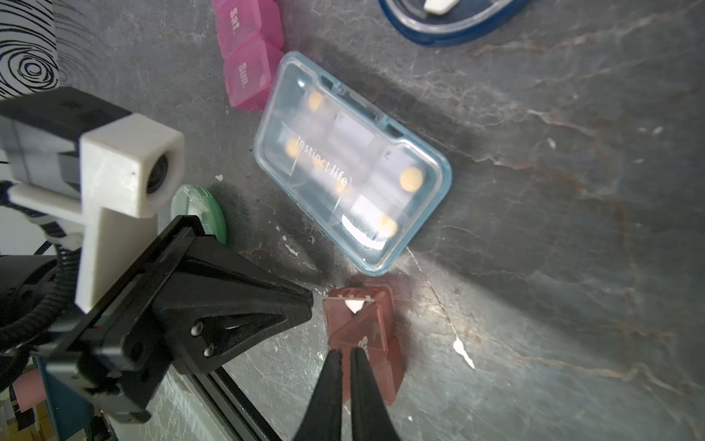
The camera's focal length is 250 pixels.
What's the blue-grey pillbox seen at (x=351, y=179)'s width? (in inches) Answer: 2.7 inches
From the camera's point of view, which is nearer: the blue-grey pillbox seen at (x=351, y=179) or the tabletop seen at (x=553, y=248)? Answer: The tabletop
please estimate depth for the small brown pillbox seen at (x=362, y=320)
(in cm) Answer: 13.5 centimetres
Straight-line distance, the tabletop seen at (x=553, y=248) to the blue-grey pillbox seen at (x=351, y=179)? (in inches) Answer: 3.9 inches
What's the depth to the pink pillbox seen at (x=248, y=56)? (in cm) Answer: 15.1 centimetres
